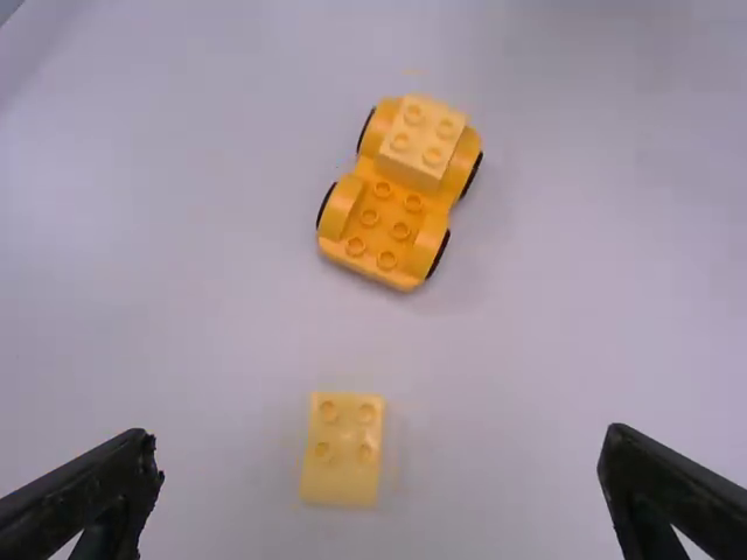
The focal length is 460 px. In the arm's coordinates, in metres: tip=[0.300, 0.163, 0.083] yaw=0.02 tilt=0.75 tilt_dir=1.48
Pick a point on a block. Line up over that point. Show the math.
Block: at (346, 420)
Where the gripper would land: (354, 438)
Error right in the image ≈ -0.003 m
Error up in the image ≈ 0.007 m
Image right, in the arm's axes = (cos(yaw), sin(yaw)) = (cos(0.02), sin(0.02)) = (1.000, 0.020)
Image up, in the arm's axes = (-sin(yaw), cos(yaw)) = (-0.020, 1.000)
Move = error right × image right + error up × image up = -0.003 × (1.000, 0.020) + 0.007 × (-0.020, 1.000) = (-0.003, 0.007) m
New position = tip + move = (0.300, 0.163) + (-0.003, 0.007) = (0.297, 0.170) m
Length of the move = √((-0.003)² + 0.007²) = 0.008 m
Already lined up (within 0.02 m)? 0.008 < 0.02, so yes
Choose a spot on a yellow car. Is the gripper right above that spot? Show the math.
Yellow car: at (382, 221)
Where the gripper would land: (354, 438)
Error right in the image ≈ 0.013 m
Error up in the image ≈ 0.098 m
Image right, in the arm's axes = (cos(yaw), sin(yaw)) = (cos(0.02), sin(0.02)) = (1.000, 0.020)
Image up, in the arm's axes = (-sin(yaw), cos(yaw)) = (-0.020, 1.000)
Move = error right × image right + error up × image up = 0.013 × (1.000, 0.020) + 0.098 × (-0.020, 1.000) = (0.011, 0.098) m
New position = tip + move = (0.300, 0.163) + (0.011, 0.098) = (0.311, 0.261) m
Length of the move = √(0.011² + 0.098²) = 0.099 m
Lined up (within 0.02 m)? 0.099 ≥ 0.02, so no
